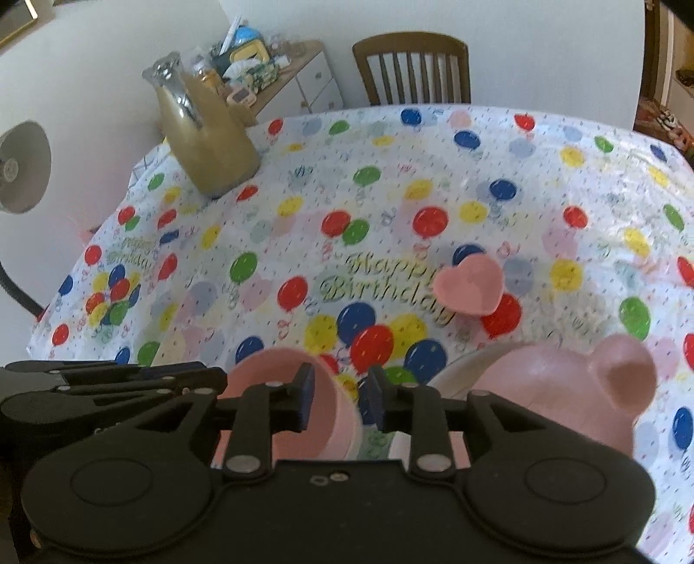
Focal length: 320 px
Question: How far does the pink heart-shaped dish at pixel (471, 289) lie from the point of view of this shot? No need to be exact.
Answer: around 0.32 meters

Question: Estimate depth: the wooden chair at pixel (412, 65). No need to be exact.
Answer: around 0.98 meters

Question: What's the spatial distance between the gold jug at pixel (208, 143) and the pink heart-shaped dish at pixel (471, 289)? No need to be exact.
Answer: around 0.48 meters

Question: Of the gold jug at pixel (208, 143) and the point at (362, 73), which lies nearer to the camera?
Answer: the gold jug at pixel (208, 143)

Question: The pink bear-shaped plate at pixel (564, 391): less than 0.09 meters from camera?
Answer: no

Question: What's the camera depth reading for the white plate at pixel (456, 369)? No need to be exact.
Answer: around 0.26 meters

